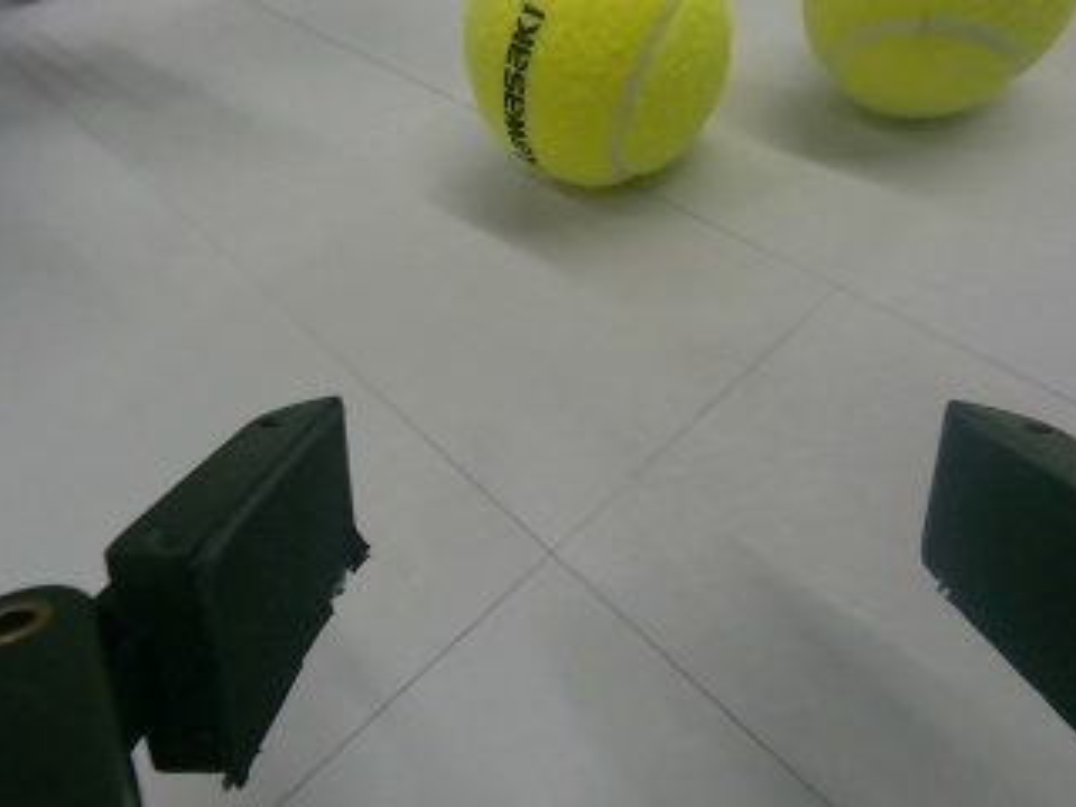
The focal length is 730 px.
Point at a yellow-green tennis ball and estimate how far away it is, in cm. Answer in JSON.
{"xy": [593, 72], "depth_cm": 16.1}
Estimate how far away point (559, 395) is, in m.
0.163
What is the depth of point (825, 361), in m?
0.160
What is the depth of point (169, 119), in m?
0.262
